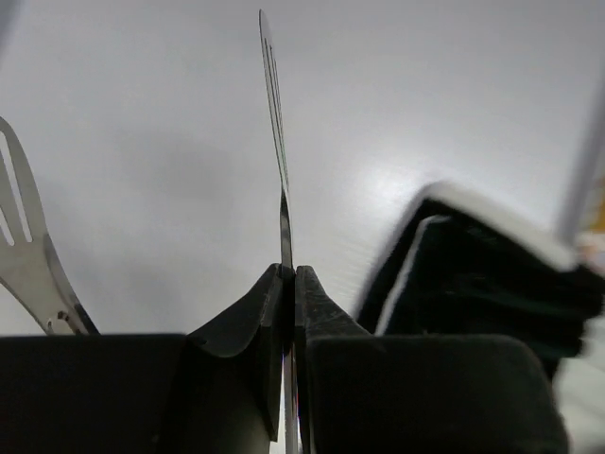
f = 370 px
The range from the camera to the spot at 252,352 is 2.5 inches.
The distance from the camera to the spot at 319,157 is 10.2 inches.
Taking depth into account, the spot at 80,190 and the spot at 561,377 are 13.9 inches apart.
